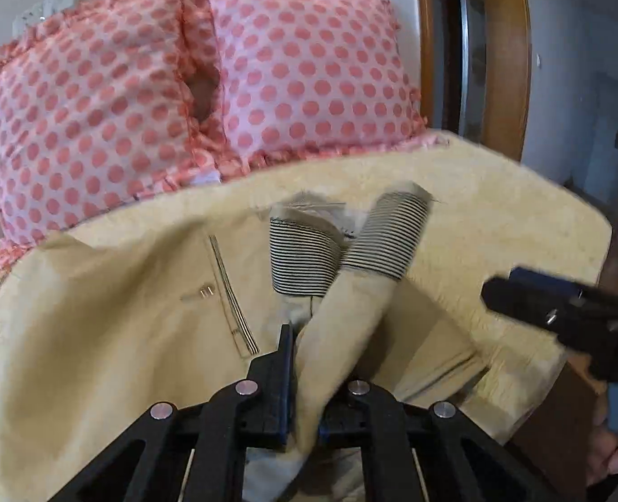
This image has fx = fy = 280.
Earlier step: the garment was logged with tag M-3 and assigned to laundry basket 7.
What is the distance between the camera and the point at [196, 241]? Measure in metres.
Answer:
0.181 m
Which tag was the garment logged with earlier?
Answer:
The garment was logged with tag M-3.
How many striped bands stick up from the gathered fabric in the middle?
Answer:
There are two striped bands.
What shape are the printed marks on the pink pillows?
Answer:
Round dots
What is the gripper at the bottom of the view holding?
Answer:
It is holding a bunched-up part of a tan garment.
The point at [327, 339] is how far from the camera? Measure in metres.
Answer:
0.084 m
